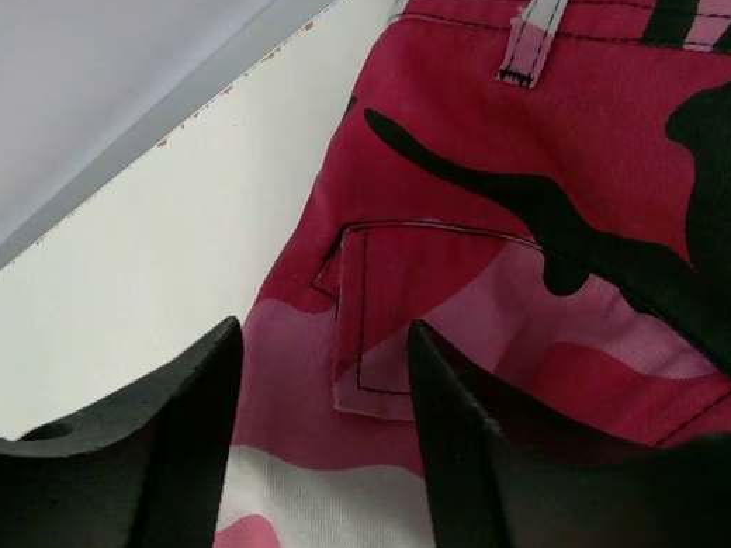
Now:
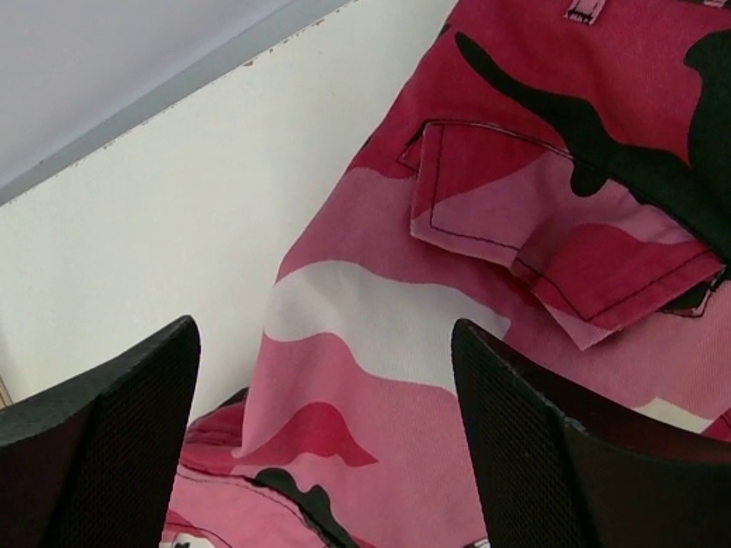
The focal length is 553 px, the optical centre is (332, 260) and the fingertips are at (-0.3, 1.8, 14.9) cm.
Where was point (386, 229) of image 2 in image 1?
[300, 394]
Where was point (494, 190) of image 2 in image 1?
[439, 318]
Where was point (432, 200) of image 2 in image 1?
[358, 348]
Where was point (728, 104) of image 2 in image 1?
out of view
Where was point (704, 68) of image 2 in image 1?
[696, 143]
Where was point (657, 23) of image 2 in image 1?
[621, 80]
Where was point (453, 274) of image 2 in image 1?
[393, 448]
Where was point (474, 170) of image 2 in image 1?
[411, 293]
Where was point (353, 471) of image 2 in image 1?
out of view
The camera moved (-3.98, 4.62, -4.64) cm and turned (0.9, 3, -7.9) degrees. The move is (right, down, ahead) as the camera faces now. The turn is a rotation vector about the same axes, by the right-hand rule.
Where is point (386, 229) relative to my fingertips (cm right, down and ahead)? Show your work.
Match in image 1: (300, 394)
Lens distortion: small
Corrected for the turn = (300, 394) rotated by (-0.9, -3, 7.9) degrees = (252, 396)
Parallax in y = 396 - 229 = 167 px
Pixels from centre = 396 - 260 = 136 px
Depth = (focal length × move down - pixels from centre × move ahead) / parallax = (553 × 4.62 - 136 × (-4.64)) / 167 = (2554.86 - (-631.04)) / 167 = 3185.9 / 167 = 19.1 cm
Right of the camera = (x - centre x) × depth / focal length = (386 - 332) × 19.1 / 553 = 1.9 cm
Down from the camera = (y - centre y) × depth / focal length = (229 - 260) × 19.1 / 553 = -1.1 cm
Offset = (right, down, depth) - fingertips = (1.9, -1.1, 19.1) - (-0.3, 1.8, 14.9) = (2.2, -2.9, 4.2) cm
Between the fingers? no
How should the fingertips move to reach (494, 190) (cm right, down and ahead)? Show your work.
Match in image 1: (439, 318)
Lens distortion: small
Corrected for the turn = (439, 318) rotated by (-0.9, -3, 7.9) degrees = (400, 338)
Parallax in y = 338 - 190 = 148 px
Pixels from centre = 338 - 260 = 78 px
Depth = (focal length × move down - pixels from centre × move ahead) / parallax = (553 × 4.62 - 78 × (-4.64)) / 148 = (2554.86 - (-361.92)) / 148 = 2916.78 / 148 = 19.7 cm
Right of the camera = (x - centre x) × depth / focal length = (494 - 332) × 19.7 / 553 = 5.8 cm
Down from the camera = (y - centre y) × depth / focal length = (190 - 260) × 19.7 / 553 = -2.5 cm
Offset = (right, down, depth) - fingertips = (5.8, -2.5, 19.7) - (-0.3, 1.8, 14.9) = (6.1, -4.3, 4.8) cm
Between the fingers? no
